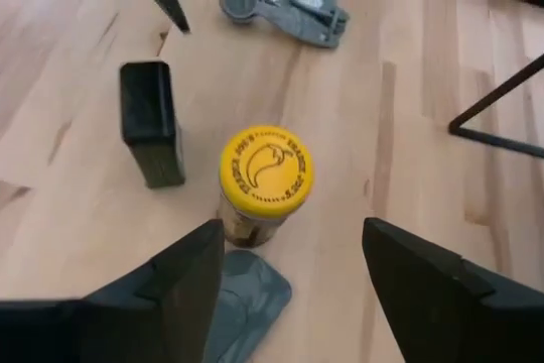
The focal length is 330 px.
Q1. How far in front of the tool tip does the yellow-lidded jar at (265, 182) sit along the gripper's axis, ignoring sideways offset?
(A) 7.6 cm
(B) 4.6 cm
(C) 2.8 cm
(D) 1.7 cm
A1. (B)

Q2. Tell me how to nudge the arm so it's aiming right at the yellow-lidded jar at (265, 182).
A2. 1.0 cm to the left, then 0.3 cm up

